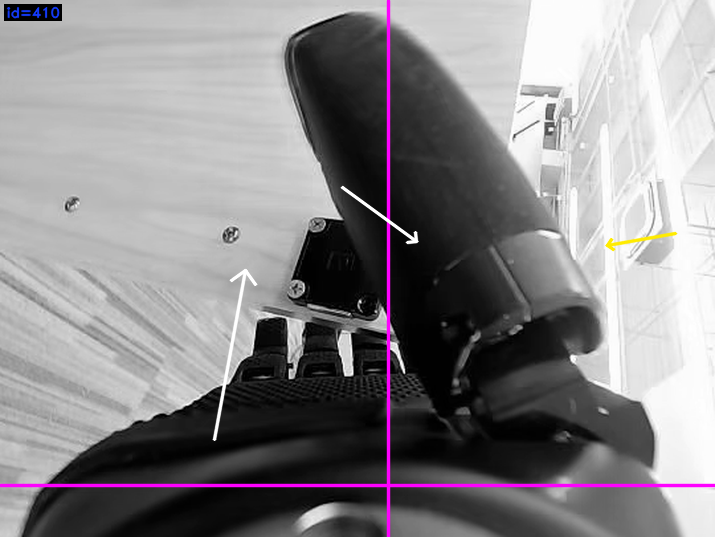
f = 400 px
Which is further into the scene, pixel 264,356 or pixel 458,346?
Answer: pixel 264,356
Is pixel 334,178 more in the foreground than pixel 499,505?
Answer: no
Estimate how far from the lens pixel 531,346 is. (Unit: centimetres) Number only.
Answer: 5.6
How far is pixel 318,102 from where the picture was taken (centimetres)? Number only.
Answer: 7.5
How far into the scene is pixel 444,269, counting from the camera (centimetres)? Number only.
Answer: 5.9
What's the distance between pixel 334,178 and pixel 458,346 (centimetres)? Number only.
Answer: 3.7
